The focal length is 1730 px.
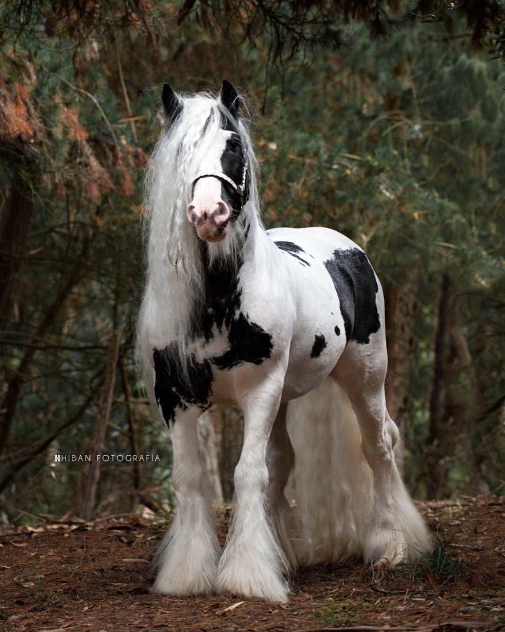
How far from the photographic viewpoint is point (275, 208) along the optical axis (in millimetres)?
15367

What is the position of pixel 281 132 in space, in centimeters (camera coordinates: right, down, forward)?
(28, -177, 1667)

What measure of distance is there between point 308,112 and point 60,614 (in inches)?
628

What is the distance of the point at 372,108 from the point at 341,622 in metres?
16.3

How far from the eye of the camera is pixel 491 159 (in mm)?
23172

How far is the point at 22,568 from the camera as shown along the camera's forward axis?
32.6 feet

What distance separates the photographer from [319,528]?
10453 millimetres

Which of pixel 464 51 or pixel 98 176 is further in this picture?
pixel 464 51

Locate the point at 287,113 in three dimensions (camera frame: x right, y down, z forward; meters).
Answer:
(0.44, -2.50, 21.36)

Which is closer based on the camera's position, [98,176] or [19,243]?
[98,176]

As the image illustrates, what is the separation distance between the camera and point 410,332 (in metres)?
24.9

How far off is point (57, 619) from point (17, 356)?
32.3 feet

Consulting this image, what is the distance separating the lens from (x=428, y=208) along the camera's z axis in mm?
16266

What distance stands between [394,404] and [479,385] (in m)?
3.13

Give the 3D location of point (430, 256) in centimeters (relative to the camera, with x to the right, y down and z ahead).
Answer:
(177, -59, 1712)

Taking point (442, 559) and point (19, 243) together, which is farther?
point (19, 243)

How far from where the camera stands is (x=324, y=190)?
15898mm

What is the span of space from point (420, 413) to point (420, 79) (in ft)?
48.2

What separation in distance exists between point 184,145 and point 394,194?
8399 millimetres

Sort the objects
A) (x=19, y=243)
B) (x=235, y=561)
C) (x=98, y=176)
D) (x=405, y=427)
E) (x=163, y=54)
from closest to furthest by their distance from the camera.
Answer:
1. (x=235, y=561)
2. (x=98, y=176)
3. (x=19, y=243)
4. (x=163, y=54)
5. (x=405, y=427)

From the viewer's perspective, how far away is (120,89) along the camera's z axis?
17750 millimetres

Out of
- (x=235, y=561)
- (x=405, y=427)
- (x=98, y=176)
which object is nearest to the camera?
(x=235, y=561)

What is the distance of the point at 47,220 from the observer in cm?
1700
